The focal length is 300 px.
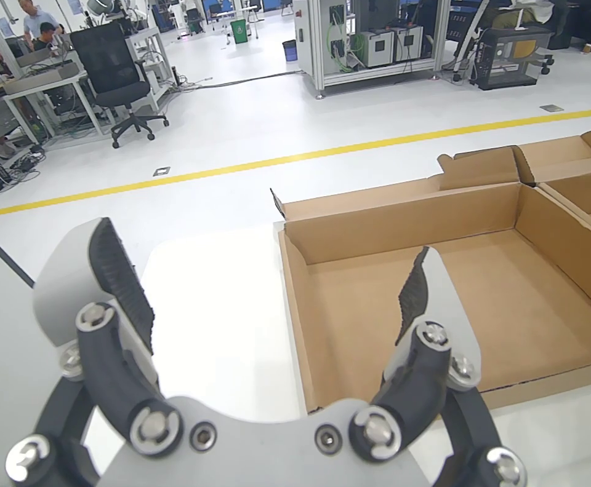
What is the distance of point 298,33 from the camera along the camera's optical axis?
2.860 metres

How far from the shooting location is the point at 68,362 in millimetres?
76

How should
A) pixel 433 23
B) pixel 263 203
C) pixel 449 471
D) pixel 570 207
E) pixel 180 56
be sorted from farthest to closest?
pixel 180 56
pixel 433 23
pixel 263 203
pixel 570 207
pixel 449 471

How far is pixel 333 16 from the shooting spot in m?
2.521

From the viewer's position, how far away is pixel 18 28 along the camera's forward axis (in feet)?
10.053

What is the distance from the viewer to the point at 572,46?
330.6 cm

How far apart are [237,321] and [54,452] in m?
0.310

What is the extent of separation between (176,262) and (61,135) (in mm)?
3949

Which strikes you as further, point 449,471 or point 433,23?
point 433,23

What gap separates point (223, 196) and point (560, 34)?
160.16 inches

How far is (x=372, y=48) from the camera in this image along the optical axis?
2610 millimetres

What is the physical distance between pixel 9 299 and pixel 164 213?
4.572 ft

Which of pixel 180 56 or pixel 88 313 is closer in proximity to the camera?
pixel 88 313

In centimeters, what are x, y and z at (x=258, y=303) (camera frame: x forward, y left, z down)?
(38.3, 4.8, 7.8)

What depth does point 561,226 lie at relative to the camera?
346 mm

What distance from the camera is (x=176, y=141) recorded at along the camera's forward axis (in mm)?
2539

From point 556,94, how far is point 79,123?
4814 millimetres

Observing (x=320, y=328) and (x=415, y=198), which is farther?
(x=415, y=198)

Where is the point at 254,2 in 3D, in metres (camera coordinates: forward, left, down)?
(5.337, 0.770, -4.676)

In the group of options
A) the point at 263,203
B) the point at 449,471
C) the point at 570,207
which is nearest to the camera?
the point at 449,471

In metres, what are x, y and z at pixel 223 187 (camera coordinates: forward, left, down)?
(1.895, 0.471, -0.371)

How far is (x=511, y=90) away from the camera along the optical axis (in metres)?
2.521

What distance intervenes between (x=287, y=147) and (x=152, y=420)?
2269 millimetres
